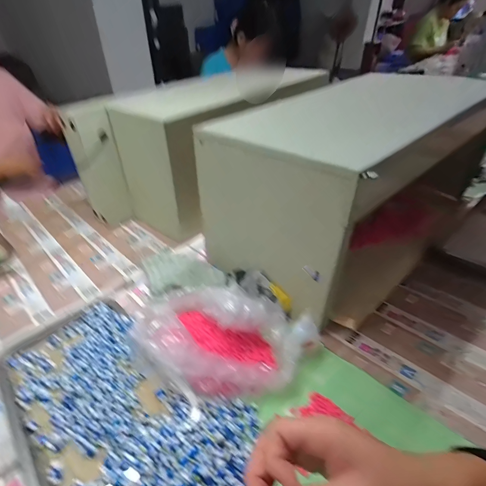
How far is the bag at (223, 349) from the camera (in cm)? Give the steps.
Opposite edges: (131, 339), (318, 339)
Real size ≈ 28.0 cm
Apparent size = 318 − 131 = 187 px
Focal length ≈ 300 px
Depth = focal length × real size ÷ apparent size = 300 × 28.0 ÷ 187 = 44.9 cm
